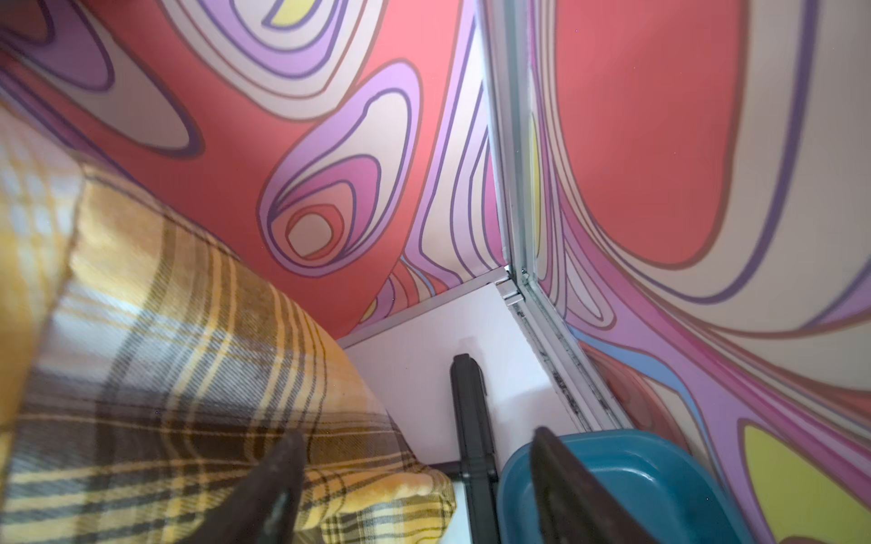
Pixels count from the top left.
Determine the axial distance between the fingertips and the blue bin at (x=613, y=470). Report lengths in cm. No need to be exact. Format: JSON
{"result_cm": 12}
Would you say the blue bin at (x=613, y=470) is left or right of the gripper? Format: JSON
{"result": "right"}
